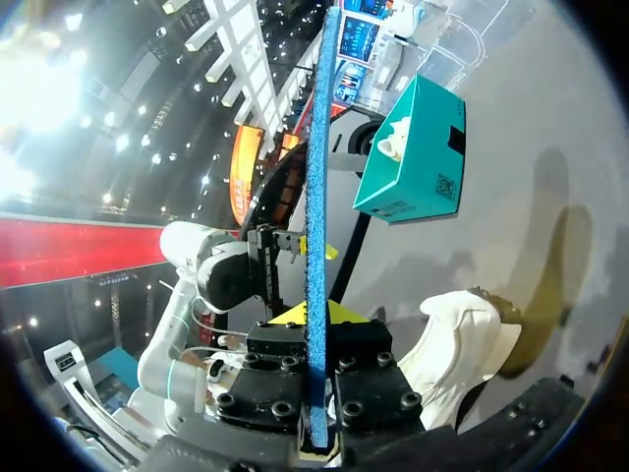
more distant of point column 300, row 100 / point column 363, row 128 = point column 300, row 100
point column 196, row 380 or point column 224, row 174 farther away = point column 224, row 174
spatial distance point column 357, row 70 to point column 196, row 380 (cm) = 828
measured distance point column 256, row 216 to point column 408, row 351 (cm) = 257
